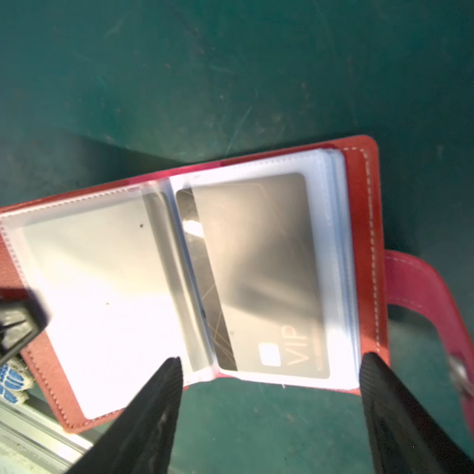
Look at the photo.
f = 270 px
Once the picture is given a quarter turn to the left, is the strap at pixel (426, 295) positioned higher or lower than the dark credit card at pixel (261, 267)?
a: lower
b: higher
b
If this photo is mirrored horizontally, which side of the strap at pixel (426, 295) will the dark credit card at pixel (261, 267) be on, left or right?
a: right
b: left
a
